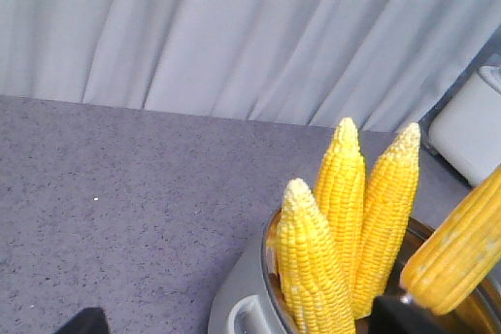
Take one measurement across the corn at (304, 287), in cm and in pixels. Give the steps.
Actual span ≈ 4.2 cm
Opposite edges: (284, 294), (342, 277)
Span in the image = √((342 − 284)² + (294 − 277)²) = 60 px
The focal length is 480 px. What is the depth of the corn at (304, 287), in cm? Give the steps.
Depth = focal length × actual span / span in the image = 480 × 4.2 / 60 = 33.6 cm
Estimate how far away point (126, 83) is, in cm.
64.0
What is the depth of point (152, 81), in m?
0.66
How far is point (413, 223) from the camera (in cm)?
47.2
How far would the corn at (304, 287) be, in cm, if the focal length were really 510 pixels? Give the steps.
Depth = focal length × actual span / span in the image = 510 × 4.2 / 60 = 35.7 cm
